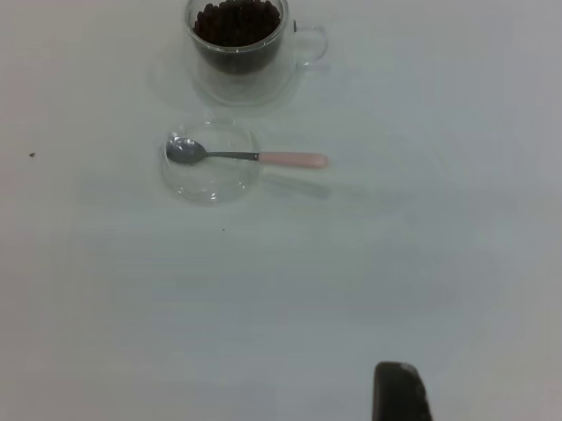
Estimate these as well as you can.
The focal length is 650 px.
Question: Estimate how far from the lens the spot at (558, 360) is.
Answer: 17.9 inches

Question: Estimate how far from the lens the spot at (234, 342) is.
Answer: 18.3 inches

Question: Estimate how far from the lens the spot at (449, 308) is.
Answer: 18.7 inches

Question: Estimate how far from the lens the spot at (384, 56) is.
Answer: 23.4 inches

